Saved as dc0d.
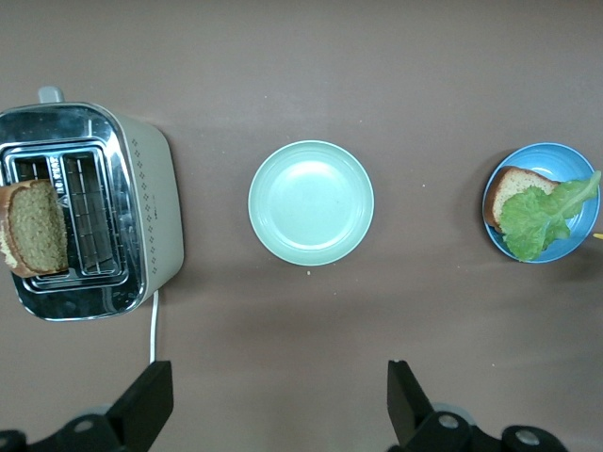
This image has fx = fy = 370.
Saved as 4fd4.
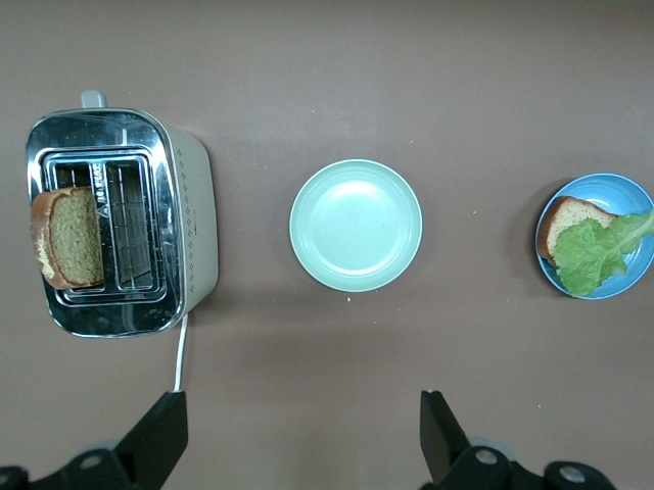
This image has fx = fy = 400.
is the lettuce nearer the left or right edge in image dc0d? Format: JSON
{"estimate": "right"}
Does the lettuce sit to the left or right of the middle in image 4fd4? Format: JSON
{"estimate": "right"}
